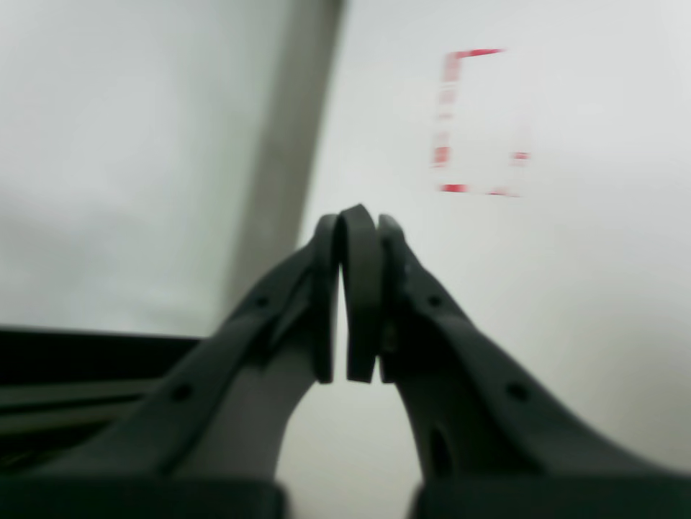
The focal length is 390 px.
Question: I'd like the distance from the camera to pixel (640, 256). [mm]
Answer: It's roughly 281 mm from the lens.

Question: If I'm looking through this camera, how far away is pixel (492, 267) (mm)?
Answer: Pixel (492, 267) sits about 331 mm away.

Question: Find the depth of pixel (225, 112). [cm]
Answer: Somewhere near 58.6 cm.

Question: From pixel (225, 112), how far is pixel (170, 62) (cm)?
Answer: Estimated: 9.3 cm.

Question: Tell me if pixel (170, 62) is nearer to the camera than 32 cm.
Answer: No.

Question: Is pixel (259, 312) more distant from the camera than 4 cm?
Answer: Yes.

